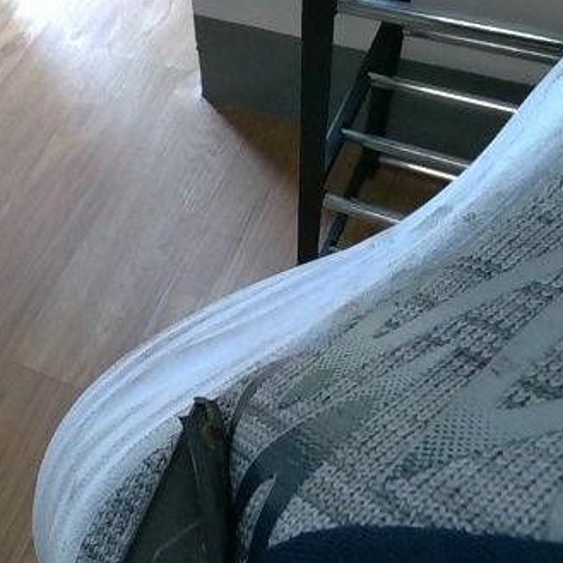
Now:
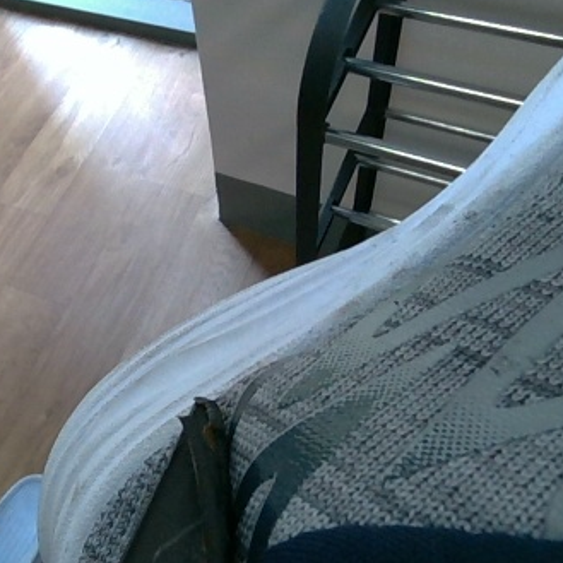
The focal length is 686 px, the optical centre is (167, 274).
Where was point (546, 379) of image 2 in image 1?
on the gripper
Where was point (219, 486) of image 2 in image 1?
on the gripper
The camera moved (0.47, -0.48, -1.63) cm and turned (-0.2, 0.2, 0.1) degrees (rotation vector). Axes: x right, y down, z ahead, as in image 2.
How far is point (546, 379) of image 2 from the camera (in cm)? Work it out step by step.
Same point in image 1: it moves with the camera, so can't triangulate
Depth by eye ≈ 7.0 cm
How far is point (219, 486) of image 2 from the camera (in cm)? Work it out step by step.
Same point in image 1: it moves with the camera, so can't triangulate
Depth by eye ≈ 7.5 cm
